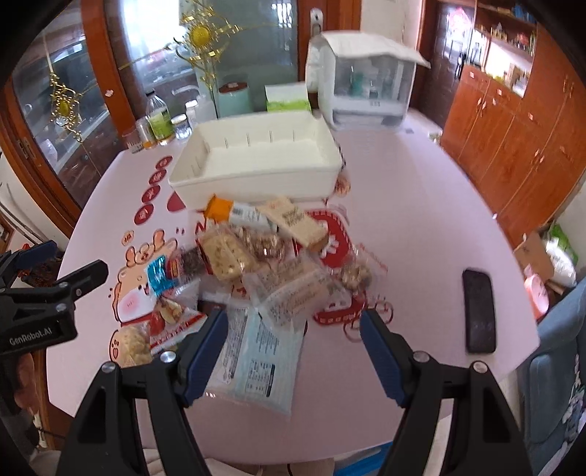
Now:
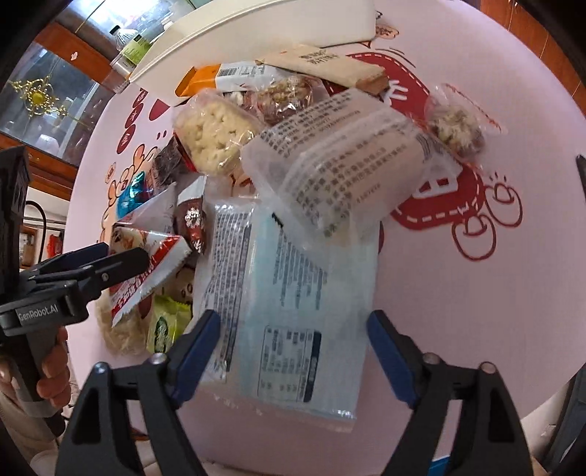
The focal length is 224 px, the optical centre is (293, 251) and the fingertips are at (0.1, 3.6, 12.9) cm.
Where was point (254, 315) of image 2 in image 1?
[246, 354]
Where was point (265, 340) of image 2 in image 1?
[251, 365]
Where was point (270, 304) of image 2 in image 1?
[254, 350]
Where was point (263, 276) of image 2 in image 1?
[251, 338]
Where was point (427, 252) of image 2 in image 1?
[328, 336]
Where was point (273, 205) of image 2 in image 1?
[258, 308]
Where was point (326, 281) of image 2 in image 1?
[278, 344]
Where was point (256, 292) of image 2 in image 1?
[248, 344]
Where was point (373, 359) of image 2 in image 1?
[299, 382]
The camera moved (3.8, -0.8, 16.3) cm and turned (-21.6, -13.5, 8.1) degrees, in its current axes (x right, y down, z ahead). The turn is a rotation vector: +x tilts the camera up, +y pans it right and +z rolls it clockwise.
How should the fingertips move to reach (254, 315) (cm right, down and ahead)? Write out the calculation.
Match in image 1: (246, 354)
Lens distortion: small
Corrected for the turn = (246, 354) rotated by (21.6, 13.5, -8.1) degrees = (309, 264)
Shift in x = 309 - 254 = 55 px
Pixels from centre = 309 - 293 = 16 px
Depth = (focal length * move right - pixels from centre * move ahead) / shift = (224 * 3.8 - 16 * 16.3) / 55 = (851.2 - 260.8) / 55 = 590.4 / 55 = 10.7 cm
Right of the camera = (x - centre x) * depth / focal length = (254 - 293) * 10.7 / 224 = -1.9 cm
Down from the camera = (y - centre y) * depth / focal length = (315 - 251) * 10.7 / 224 = 3.1 cm
From the fingertips = (right, down, depth) - fingertips = (-1.9, 3.1, 10.7) - (0.1, 3.6, 12.9) = (-2.0, -0.5, -2.2) cm
If I closed now, would that point be between the fingertips? maybe
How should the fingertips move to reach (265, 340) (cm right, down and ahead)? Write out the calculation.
Match in image 1: (251, 365)
Lens distortion: too large to triangulate
Depth by eye ~ 11.0 cm
Right of the camera ~ -1.5 cm
Down from the camera ~ 4.6 cm
From the fingertips = (right, down, depth) - fingertips = (-1.5, 4.6, 11.0) - (0.1, 3.6, 12.9) = (-1.6, 1.0, -1.9) cm
If I closed now, would that point be between the fingertips? yes
